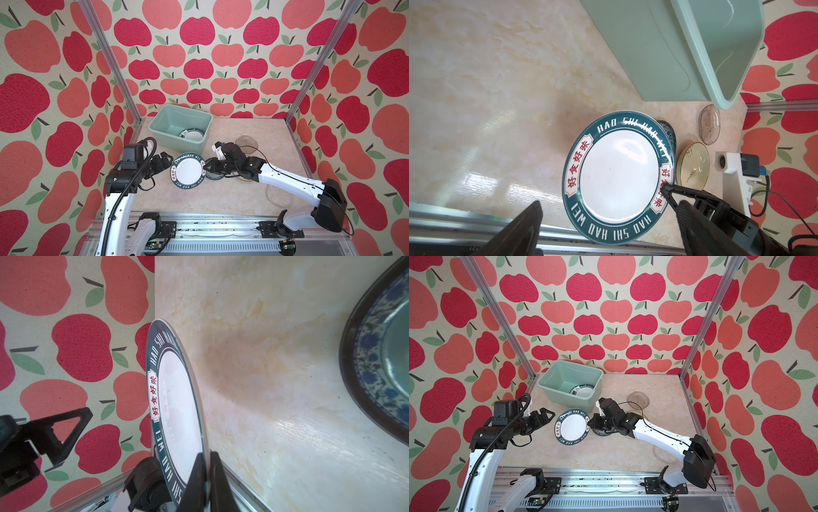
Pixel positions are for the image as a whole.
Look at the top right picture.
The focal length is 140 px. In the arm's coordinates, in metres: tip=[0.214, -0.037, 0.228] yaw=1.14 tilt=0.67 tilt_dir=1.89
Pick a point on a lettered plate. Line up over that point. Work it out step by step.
Lettered plate: pixel (616, 177)
Where the gripper would land: (570, 167)
Gap right in the picture ≈ 0.073 m
Gap up in the picture ≈ -0.028 m
Picture right, in the arm's axes = (cos(yaw), sin(yaw)) = (cos(1.14), sin(1.14)) = (0.418, 0.909)
Picture up, in the arm's axes = (-sin(yaw), cos(yaw)) = (-0.909, 0.418)
Move = gap right × picture right + gap up × picture up = 0.073 × (0.418, 0.909) + (-0.028) × (-0.909, 0.418) = (0.056, 0.055) m
Goal = tip + move = (0.214, -0.037) + (0.056, 0.055) = (0.270, 0.018) m
Length of the move = √(0.056² + 0.055²) = 0.078 m
Already lined up (within 0.02 m)? 0.078 ≥ 0.02, so no
